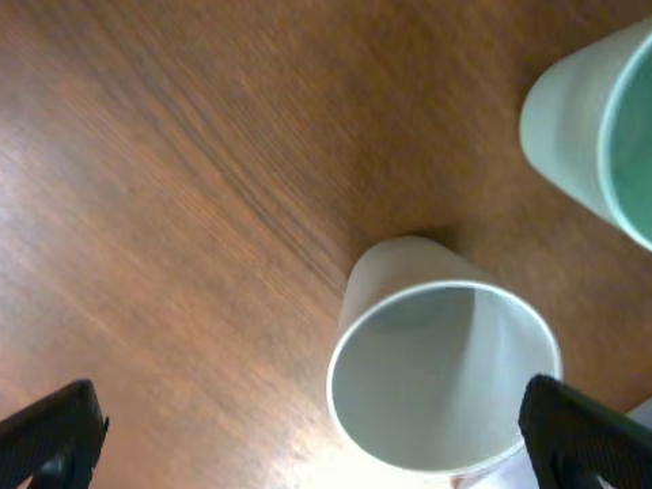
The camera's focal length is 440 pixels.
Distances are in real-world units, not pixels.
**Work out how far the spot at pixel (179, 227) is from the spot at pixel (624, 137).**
0.208 metres

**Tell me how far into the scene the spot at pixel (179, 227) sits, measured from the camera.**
0.218 metres

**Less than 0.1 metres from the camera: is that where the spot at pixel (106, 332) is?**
no

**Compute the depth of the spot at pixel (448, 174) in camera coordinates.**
0.207 metres

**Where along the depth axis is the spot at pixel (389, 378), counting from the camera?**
0.196 metres

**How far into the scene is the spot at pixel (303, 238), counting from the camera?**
0.218 metres

